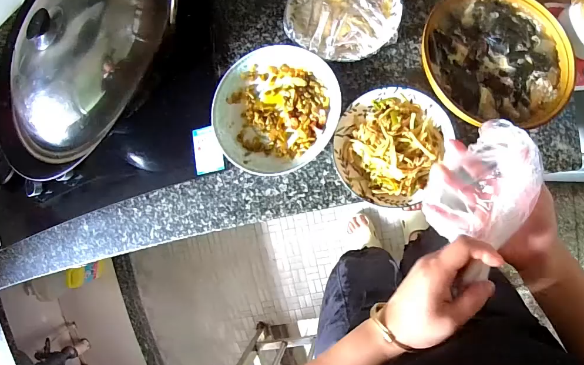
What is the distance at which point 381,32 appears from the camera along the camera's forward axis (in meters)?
0.463

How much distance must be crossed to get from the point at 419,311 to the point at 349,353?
0.258 ft

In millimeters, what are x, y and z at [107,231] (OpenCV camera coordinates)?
(-342, 69, 597)

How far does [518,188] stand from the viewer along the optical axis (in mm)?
290

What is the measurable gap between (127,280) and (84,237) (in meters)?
0.871

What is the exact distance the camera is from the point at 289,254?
1.317 metres

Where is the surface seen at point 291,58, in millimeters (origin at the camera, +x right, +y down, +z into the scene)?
(-10, -179, 509)

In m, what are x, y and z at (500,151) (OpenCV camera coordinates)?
(0.210, -0.039, 0.330)

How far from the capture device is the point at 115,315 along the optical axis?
4.508 feet

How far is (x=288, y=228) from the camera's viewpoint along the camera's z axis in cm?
130.7

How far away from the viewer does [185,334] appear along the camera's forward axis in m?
1.384

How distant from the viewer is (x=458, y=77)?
15.98 inches

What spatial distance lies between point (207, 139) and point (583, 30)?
1.809 feet

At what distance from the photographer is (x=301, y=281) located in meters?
1.324

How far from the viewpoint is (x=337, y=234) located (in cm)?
127.0

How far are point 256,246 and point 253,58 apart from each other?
0.915 m

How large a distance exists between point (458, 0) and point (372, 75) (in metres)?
0.162

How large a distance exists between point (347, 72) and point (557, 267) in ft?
1.253
